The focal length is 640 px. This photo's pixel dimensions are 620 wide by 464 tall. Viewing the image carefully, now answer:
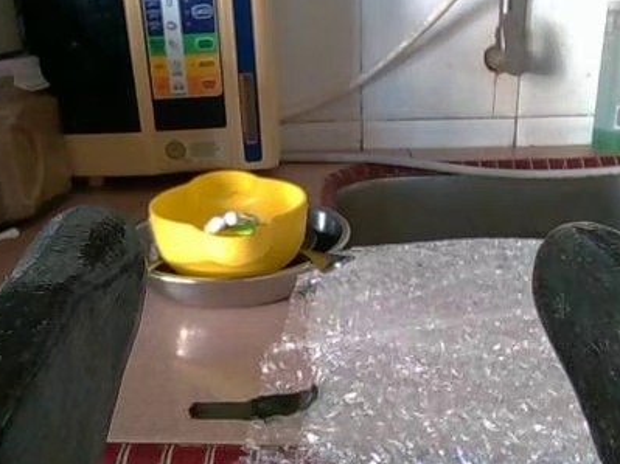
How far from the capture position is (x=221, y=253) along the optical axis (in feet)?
1.248

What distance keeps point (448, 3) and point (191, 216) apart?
16.94 inches

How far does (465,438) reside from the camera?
0.270 meters

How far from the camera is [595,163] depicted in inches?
28.07

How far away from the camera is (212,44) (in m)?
0.595

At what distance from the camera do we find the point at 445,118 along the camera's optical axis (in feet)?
2.560

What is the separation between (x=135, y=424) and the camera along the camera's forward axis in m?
0.303

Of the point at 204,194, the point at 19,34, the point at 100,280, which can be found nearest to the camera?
the point at 100,280

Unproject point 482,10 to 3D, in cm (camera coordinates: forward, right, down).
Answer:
(73.6, 20.5, -26.6)

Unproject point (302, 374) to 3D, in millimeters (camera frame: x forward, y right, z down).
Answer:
(307, -4, 69)

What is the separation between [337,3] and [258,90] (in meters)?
0.200

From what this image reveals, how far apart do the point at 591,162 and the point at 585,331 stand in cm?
69.5

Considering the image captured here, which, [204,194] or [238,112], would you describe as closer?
[204,194]

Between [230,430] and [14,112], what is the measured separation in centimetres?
37.3

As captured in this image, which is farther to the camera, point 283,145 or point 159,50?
point 283,145

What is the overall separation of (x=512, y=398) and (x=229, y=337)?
0.164m

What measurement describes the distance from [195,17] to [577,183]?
1.472ft

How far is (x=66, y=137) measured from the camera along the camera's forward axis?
0.622 meters

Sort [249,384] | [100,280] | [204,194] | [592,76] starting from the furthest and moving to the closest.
1. [592,76]
2. [204,194]
3. [249,384]
4. [100,280]

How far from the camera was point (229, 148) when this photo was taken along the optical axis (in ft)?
2.070

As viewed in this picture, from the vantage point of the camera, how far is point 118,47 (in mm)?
594

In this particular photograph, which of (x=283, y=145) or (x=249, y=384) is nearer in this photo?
(x=249, y=384)

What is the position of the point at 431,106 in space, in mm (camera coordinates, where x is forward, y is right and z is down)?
(775, 151, -158)
